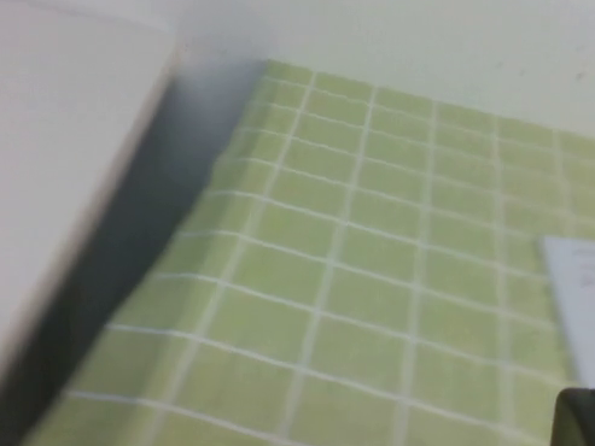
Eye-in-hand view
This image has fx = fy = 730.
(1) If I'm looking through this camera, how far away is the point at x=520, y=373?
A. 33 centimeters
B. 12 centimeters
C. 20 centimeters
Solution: A. 33 centimeters
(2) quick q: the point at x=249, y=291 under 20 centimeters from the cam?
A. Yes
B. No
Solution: B. No
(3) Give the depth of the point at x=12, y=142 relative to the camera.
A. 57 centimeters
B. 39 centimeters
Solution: B. 39 centimeters
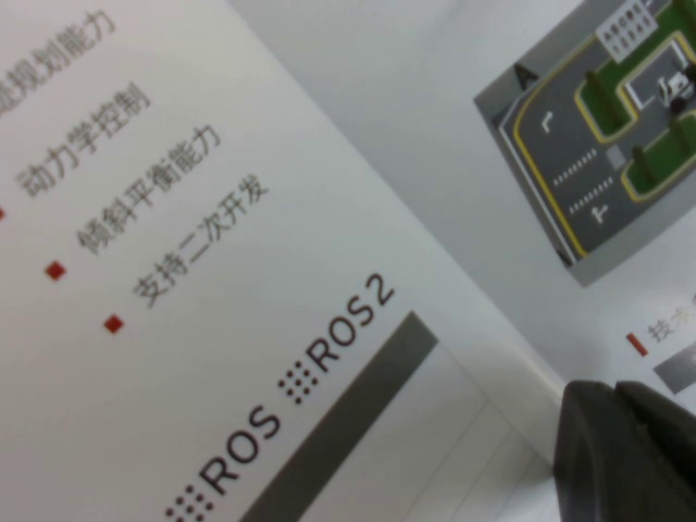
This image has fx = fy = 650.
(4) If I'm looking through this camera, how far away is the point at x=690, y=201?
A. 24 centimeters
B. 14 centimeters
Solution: B. 14 centimeters
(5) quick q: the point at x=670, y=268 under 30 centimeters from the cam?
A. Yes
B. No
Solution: A. Yes
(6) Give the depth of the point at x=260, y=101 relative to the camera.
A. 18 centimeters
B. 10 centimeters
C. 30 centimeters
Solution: B. 10 centimeters
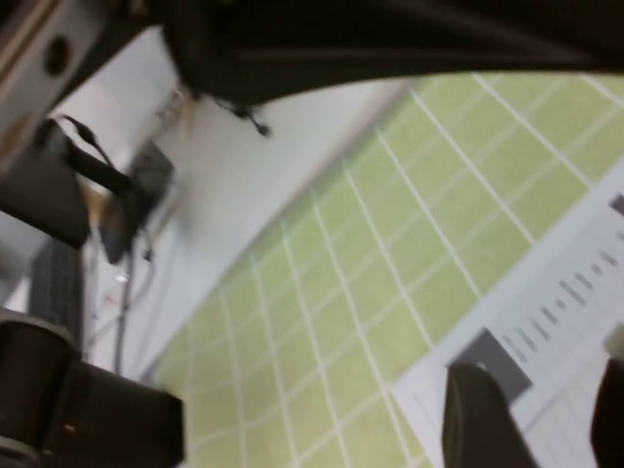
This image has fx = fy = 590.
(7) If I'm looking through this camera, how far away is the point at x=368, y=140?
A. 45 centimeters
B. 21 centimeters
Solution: A. 45 centimeters
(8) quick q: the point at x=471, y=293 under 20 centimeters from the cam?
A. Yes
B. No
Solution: B. No
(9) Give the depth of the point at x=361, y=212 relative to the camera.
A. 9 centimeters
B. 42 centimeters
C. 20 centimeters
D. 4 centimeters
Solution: B. 42 centimeters
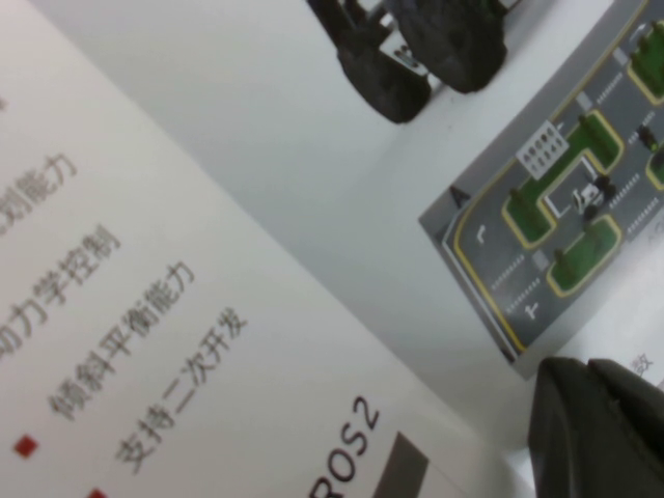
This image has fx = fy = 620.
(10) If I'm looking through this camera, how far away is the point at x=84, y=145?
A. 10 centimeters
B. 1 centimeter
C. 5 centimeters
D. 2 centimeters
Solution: A. 10 centimeters
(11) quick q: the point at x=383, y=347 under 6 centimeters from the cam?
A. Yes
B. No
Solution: B. No
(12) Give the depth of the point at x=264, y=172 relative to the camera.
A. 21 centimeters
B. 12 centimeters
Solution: B. 12 centimeters
